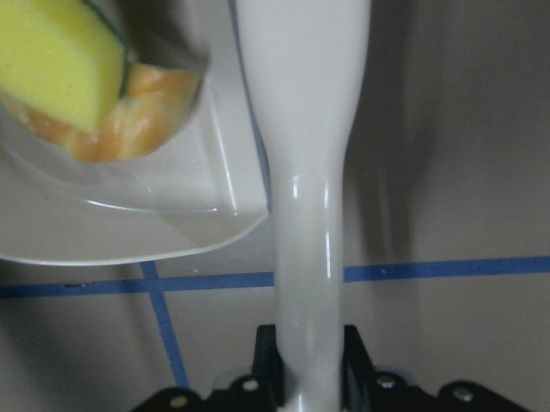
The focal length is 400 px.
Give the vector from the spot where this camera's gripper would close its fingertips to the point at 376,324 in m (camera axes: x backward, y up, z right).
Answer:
(-0.076, -0.011, 0.047)

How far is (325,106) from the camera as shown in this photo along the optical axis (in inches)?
4.68

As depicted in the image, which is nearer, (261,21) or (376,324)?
(261,21)

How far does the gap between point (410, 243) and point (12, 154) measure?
0.752 ft

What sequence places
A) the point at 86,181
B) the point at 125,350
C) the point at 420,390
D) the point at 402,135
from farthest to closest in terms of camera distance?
the point at 125,350, the point at 86,181, the point at 402,135, the point at 420,390

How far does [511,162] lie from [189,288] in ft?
0.62

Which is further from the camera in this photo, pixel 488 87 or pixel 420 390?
pixel 488 87

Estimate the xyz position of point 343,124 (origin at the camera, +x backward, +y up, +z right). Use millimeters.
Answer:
(-123, 25, 21)

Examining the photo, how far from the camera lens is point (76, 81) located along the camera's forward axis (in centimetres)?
15.5

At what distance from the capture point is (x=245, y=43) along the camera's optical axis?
0.388 feet

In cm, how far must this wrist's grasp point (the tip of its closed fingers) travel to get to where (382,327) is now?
9.3

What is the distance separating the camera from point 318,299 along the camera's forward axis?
0.12m

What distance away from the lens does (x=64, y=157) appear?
0.22m

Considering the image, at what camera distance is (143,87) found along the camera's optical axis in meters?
0.17

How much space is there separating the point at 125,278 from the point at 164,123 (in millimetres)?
119

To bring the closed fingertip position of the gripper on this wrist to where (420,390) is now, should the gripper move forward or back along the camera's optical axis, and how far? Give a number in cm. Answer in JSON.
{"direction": "back", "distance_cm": 4.9}

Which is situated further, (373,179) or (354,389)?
(373,179)

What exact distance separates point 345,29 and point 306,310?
0.09 m

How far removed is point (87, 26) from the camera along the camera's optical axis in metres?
0.15

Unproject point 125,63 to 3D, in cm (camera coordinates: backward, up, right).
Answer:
(-16.8, 6.1, -6.3)

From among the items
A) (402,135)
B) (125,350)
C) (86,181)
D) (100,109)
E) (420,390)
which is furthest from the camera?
(125,350)

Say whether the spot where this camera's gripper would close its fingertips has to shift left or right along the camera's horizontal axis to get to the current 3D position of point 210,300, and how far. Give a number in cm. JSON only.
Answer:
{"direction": "left", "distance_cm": 5.3}

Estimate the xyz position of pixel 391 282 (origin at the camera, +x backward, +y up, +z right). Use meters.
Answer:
(-0.224, -0.042, 0.065)

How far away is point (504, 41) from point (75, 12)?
0.17 m

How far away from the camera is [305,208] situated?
0.12 metres

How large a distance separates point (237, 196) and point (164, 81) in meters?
0.07

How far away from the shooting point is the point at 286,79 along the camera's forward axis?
0.12m
